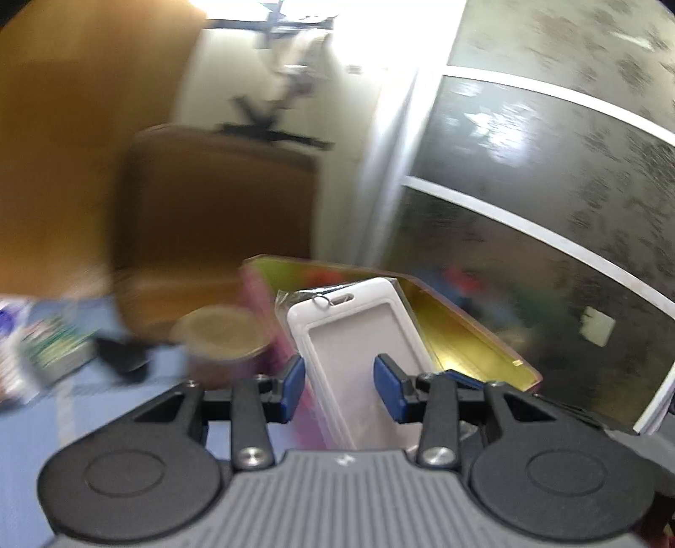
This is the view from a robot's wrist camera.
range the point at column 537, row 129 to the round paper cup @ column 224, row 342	59.9 centimetres
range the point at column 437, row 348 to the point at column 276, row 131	45.3 centimetres
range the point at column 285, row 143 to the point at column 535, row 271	49.3 centimetres
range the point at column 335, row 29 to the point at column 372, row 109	20.4 centimetres
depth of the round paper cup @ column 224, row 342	26.4 centimetres
